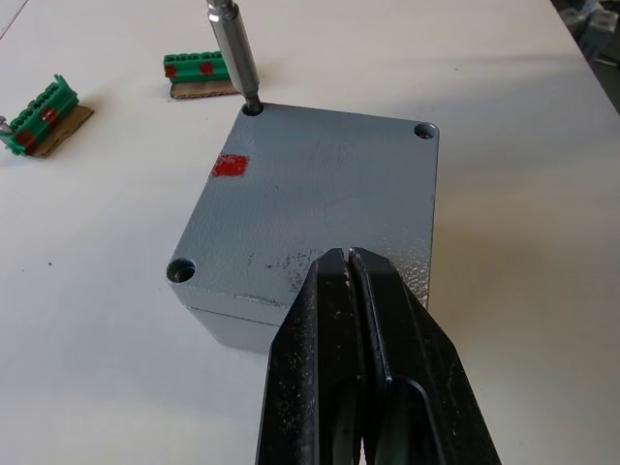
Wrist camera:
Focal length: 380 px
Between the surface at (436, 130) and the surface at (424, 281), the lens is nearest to the surface at (424, 281).
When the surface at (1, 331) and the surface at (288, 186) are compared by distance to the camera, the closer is the surface at (288, 186).
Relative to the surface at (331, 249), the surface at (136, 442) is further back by 26mm.
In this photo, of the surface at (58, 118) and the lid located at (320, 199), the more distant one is the surface at (58, 118).
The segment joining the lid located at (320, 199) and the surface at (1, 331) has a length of 140mm.
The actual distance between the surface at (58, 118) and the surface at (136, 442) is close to 177mm.
